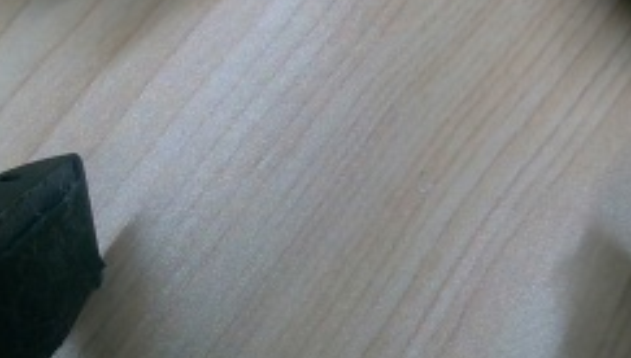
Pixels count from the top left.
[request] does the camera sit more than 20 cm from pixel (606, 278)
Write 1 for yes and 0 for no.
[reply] 0
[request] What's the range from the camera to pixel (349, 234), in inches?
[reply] 3.9 in.
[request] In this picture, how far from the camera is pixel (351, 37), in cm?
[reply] 11.4 cm.
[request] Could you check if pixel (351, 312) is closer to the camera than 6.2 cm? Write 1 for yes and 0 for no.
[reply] 0
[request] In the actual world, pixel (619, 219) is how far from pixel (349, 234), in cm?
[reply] 4.8 cm.
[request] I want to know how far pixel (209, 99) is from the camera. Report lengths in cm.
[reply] 11.0 cm.
